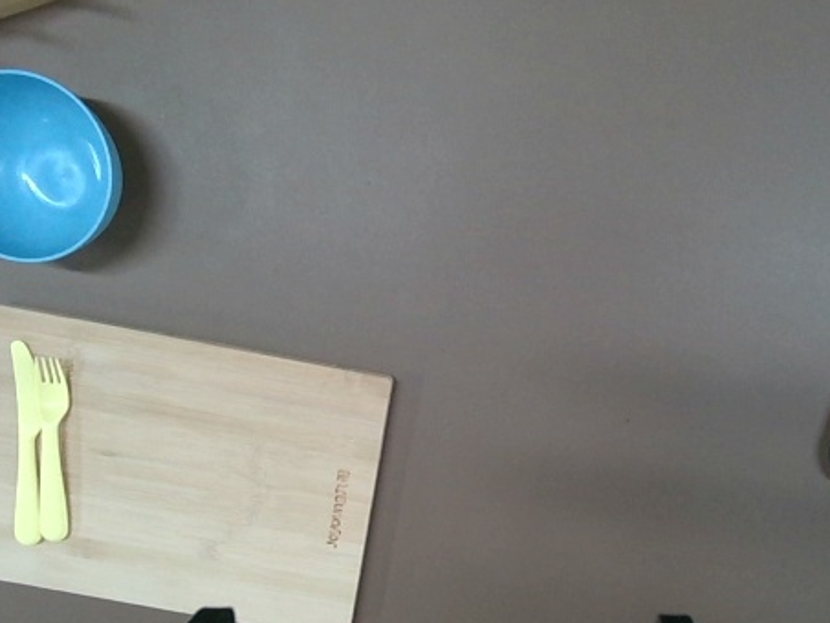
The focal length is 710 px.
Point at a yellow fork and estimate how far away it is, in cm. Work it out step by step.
Position in the image: (52, 378)
Edge pixels: (52, 358), (55, 541)
Span in the image = sqrt((55 - 52)^2 + (541 - 358)^2) = 183 px
Actual span ≈ 15.7 cm
Depth = focal length * actual span / span in the image = 710 * 15.7 / 183 = 60.9 cm
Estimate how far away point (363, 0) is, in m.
0.549
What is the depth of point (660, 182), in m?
0.577
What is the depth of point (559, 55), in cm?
55.9
